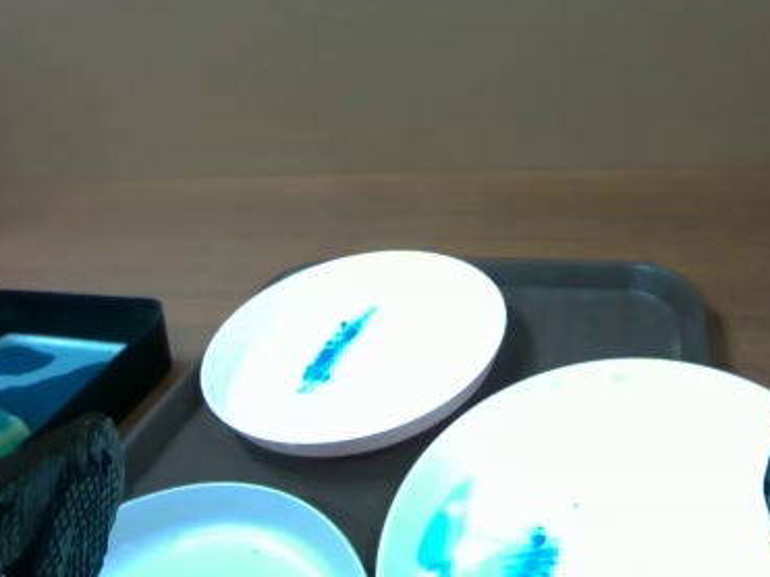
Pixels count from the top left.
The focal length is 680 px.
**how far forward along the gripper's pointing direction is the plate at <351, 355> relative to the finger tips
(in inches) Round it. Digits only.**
11

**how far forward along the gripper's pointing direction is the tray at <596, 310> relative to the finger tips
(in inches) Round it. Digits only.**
11

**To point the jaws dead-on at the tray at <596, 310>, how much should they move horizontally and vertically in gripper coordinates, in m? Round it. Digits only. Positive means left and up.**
[-0.09, -0.17]

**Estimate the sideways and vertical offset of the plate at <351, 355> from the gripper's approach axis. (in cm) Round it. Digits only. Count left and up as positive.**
[6, -19]

